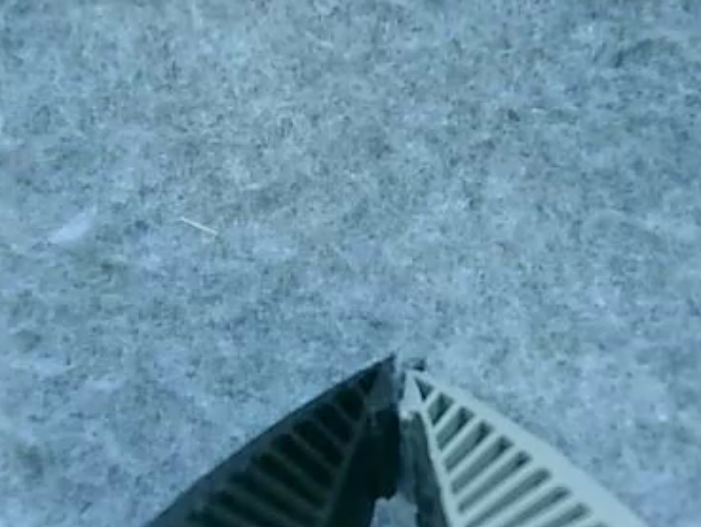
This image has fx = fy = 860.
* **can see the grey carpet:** true
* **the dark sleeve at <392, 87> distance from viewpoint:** not in frame
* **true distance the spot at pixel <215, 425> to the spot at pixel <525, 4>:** 8.2 cm
